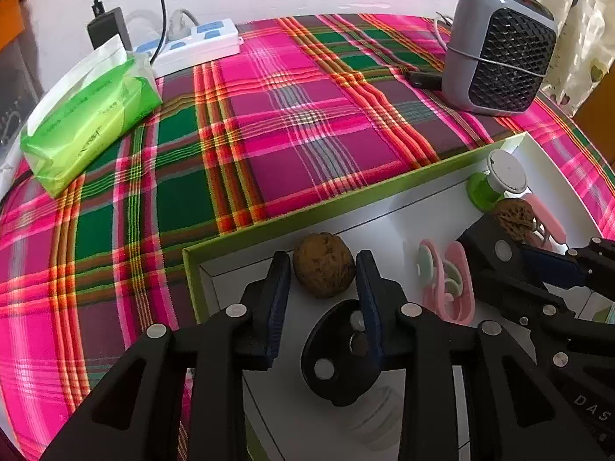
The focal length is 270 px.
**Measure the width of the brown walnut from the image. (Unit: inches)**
Somewhere near 1.0 in.

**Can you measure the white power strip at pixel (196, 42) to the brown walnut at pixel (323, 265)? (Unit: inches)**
I'd say 10.5 in.

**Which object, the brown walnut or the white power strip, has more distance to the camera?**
I think the white power strip.

